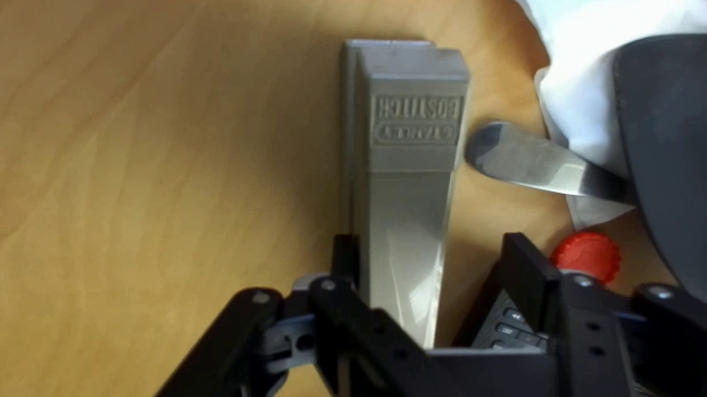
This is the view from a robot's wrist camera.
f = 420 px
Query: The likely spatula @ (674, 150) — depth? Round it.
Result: ~18 centimeters.
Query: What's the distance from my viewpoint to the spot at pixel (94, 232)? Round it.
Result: ~18 centimeters.
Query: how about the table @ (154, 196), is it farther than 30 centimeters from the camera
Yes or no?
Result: No.
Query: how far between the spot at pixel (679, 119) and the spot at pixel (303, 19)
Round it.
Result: ~16 centimeters.
